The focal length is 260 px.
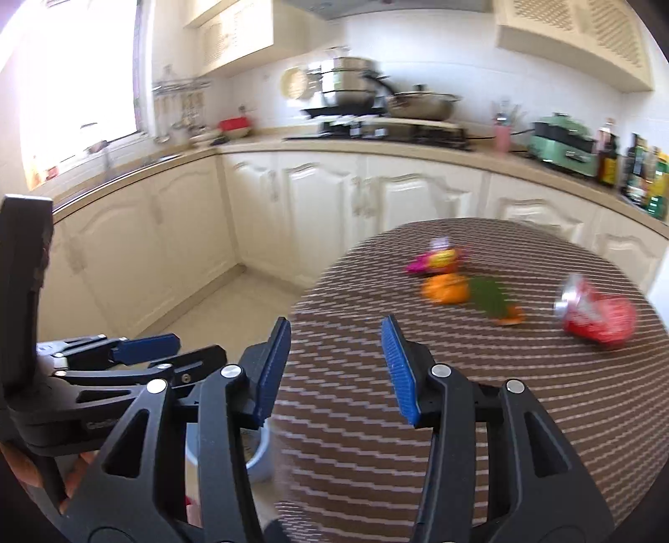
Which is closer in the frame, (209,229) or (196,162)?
(196,162)

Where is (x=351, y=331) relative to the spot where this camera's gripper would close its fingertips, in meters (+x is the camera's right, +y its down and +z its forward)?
(0.013, 0.028, 0.090)

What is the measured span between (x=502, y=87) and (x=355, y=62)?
2.304 feet

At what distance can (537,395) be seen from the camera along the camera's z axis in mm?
136

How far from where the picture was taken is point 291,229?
115.9 centimetres

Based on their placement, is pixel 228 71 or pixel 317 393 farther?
pixel 228 71

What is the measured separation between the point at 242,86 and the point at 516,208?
1.940 m

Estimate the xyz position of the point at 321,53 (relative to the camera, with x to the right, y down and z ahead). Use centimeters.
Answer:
(-8.9, -122.3, 118.5)

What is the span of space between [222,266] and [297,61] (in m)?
1.374

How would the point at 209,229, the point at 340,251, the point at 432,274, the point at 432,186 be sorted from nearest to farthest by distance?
the point at 432,274, the point at 432,186, the point at 340,251, the point at 209,229

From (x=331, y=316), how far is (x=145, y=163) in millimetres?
1697

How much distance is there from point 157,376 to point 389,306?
0.681 feet

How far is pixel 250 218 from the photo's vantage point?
1279 millimetres

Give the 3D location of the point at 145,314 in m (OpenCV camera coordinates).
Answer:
(-0.947, 0.283, 1.004)

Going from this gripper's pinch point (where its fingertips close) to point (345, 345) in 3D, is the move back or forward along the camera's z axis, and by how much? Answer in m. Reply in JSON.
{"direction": "forward", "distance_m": 0.078}

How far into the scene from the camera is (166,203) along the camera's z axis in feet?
3.284

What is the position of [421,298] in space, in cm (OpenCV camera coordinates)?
(8.8, 4.2, 25.5)

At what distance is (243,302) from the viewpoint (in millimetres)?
1345

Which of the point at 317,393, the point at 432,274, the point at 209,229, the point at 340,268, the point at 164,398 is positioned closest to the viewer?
the point at 164,398

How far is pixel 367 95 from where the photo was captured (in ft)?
3.176

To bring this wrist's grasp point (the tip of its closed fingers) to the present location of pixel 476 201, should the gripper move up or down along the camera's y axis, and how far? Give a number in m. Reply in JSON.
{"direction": "up", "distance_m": 0.206}

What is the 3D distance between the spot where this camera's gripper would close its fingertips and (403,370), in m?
0.052

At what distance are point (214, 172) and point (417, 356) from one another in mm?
1390

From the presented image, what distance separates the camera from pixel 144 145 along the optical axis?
1198mm

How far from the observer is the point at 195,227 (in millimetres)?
1190

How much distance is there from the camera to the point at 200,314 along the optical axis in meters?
1.253

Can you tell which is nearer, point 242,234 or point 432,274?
point 432,274
